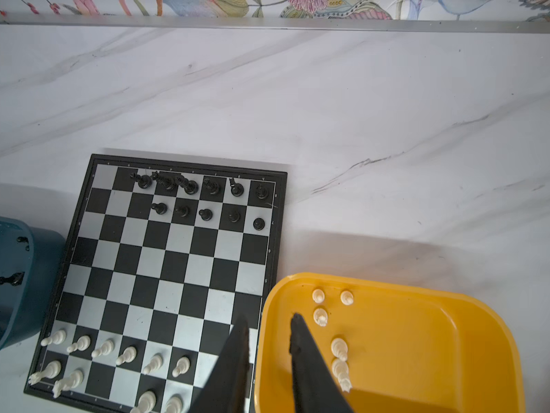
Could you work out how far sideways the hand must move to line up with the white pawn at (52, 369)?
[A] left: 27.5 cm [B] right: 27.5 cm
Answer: A
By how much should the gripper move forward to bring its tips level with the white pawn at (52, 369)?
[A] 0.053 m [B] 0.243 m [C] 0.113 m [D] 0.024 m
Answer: C
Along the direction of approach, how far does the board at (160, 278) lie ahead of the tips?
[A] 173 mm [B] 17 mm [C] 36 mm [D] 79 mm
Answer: A
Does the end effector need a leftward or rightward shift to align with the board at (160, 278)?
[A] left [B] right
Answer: A
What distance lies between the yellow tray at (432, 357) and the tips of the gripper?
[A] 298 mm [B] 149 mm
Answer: A
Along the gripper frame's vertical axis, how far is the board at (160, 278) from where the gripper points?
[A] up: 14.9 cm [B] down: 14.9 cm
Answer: B
